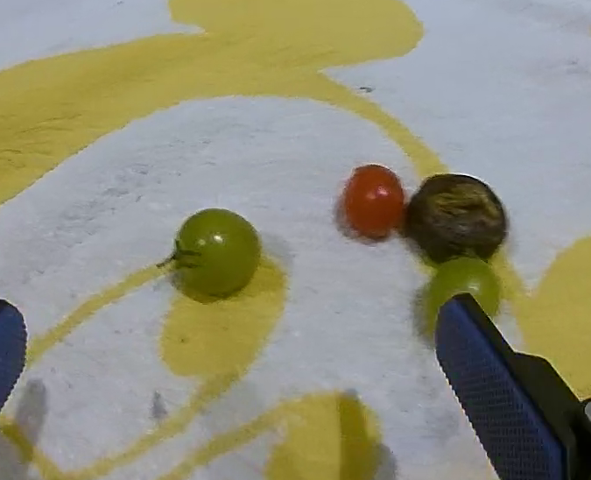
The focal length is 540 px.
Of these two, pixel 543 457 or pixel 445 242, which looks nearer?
pixel 543 457

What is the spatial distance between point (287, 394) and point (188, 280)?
0.051 meters

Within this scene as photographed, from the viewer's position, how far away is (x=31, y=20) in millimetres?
269

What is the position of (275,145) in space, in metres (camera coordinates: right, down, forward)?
(-0.009, -0.041, 0.232)

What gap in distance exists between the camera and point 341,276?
20.1 cm

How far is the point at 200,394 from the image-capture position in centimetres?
16.8

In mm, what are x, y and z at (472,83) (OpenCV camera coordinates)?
(99, -82, 276)

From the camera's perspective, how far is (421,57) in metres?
0.286

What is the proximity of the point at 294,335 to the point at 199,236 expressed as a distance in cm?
4.7

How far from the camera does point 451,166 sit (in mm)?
238

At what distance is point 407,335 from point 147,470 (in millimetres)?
99

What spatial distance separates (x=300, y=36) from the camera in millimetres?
286

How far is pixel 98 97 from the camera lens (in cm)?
23.6

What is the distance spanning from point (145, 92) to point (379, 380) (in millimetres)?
167

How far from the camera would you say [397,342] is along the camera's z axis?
0.186 meters

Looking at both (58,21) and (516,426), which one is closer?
(516,426)

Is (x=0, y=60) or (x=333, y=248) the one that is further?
(x=0, y=60)
